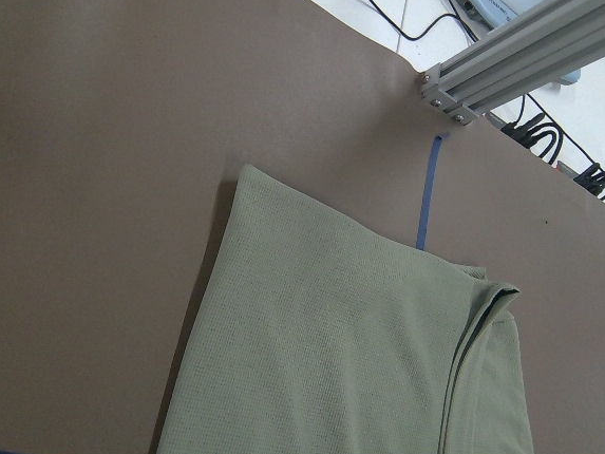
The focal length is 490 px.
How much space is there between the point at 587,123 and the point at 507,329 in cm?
57.4

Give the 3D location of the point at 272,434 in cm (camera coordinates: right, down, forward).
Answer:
(-2.1, 14.4, 34.1)

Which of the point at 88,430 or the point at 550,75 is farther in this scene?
the point at 550,75

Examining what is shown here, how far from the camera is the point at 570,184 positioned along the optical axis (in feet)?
2.023

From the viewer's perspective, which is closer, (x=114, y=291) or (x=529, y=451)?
(x=114, y=291)

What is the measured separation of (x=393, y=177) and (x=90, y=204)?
0.866 feet

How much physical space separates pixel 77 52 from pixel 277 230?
0.183 meters

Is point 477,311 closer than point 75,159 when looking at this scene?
No

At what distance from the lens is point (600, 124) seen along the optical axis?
91.0cm

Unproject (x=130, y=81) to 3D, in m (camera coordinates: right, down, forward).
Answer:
(-0.119, -0.100, 0.340)

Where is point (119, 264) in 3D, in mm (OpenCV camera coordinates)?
(-116, 24, 311)

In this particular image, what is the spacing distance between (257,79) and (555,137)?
1.501 ft

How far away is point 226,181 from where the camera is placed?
36.4 centimetres

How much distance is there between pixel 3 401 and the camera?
26.5 cm

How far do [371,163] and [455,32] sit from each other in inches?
16.07

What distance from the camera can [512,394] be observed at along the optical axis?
1.571 feet

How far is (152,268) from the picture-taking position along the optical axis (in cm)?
32.1

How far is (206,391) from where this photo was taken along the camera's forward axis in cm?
32.3

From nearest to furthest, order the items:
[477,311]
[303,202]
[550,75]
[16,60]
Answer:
1. [16,60]
2. [303,202]
3. [550,75]
4. [477,311]

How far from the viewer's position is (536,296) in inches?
21.00

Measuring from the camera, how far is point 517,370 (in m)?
0.491

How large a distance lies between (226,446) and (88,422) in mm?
89

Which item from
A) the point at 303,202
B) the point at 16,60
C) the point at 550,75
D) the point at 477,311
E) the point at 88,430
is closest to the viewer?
the point at 88,430
